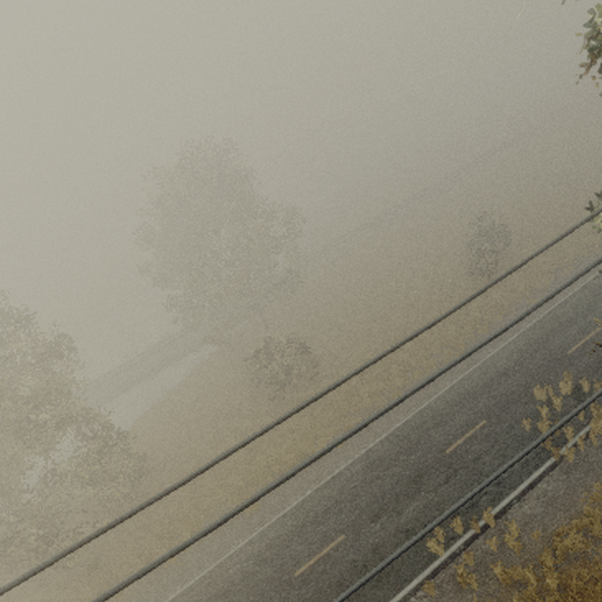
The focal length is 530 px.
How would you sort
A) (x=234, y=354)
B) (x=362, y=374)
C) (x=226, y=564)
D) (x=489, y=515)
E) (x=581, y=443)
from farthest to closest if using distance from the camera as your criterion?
(x=234, y=354) > (x=362, y=374) > (x=226, y=564) > (x=581, y=443) > (x=489, y=515)

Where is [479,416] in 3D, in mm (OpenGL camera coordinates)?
(7519, -4875, -20870)

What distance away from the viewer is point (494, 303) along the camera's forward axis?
95.9 ft

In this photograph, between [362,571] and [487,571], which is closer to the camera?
[487,571]

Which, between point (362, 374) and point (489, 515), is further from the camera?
point (362, 374)

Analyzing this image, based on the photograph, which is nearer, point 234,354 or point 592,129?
point 234,354

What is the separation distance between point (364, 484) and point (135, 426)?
842 inches

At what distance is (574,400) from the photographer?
19.2 m

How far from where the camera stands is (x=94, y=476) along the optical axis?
27.4 meters

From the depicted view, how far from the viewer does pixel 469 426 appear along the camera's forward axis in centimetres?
2060

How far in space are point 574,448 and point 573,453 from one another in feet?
3.01

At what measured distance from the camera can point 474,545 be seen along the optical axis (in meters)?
15.7

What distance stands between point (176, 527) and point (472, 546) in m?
14.2

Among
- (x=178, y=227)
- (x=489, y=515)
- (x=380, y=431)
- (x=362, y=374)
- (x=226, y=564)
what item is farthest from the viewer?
(x=178, y=227)

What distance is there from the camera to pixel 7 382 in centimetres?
2400

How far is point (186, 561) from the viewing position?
71.5 ft

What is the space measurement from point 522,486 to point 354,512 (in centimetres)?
640

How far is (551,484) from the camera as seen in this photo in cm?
1637

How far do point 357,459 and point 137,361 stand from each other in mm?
30777

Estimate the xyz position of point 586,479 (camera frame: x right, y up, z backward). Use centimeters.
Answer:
(955, -594, -1590)

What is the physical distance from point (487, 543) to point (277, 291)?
84.7 ft
